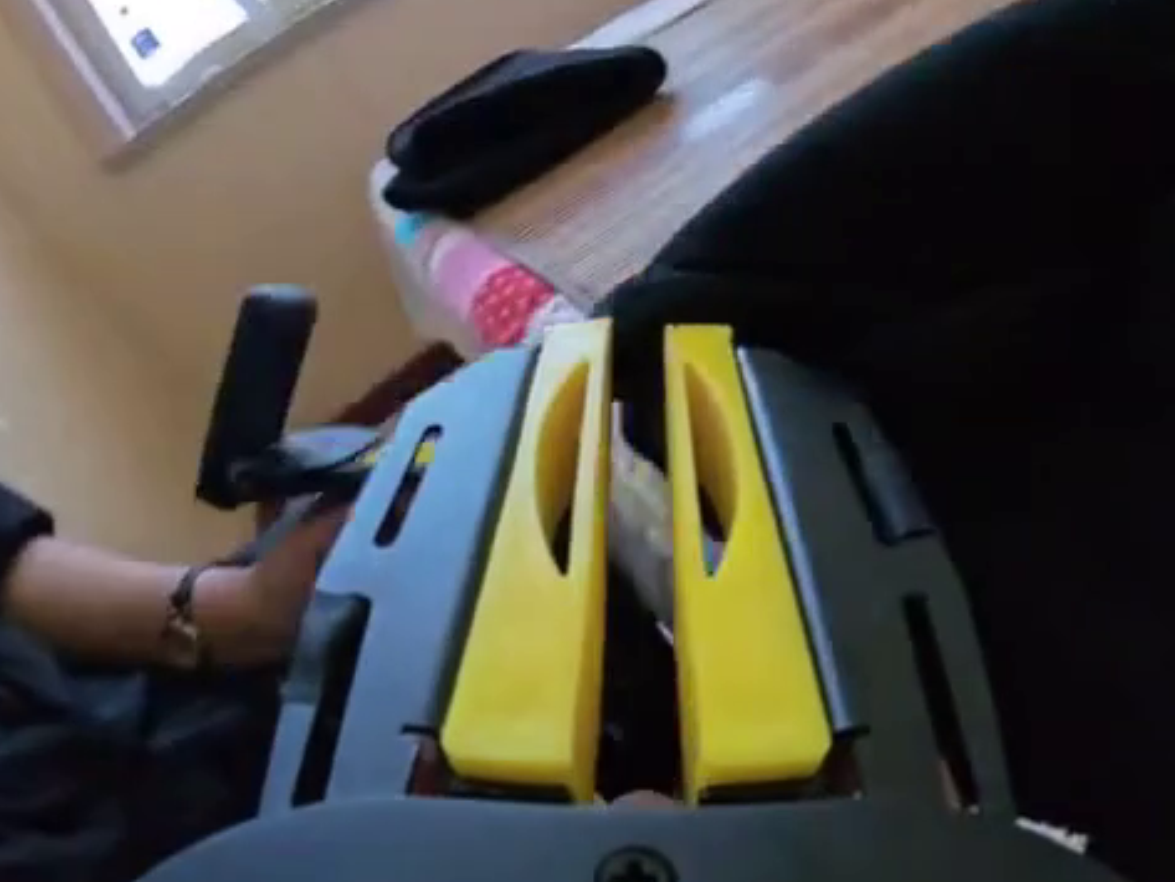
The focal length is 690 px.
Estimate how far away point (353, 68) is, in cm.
152.1
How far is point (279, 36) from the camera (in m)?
1.410
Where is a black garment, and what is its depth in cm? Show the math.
Location: (512, 120)
Edges: (386, 200), (627, 47)
Size in the image = √((627 − 386)² + (200 − 47)²) = 285 px
Physical size ≈ 35.2 cm
Distance from the camera = focal length × physical size / size in the image = 690 × 35.2 / 285 = 85.2 cm
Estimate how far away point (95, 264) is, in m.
1.390
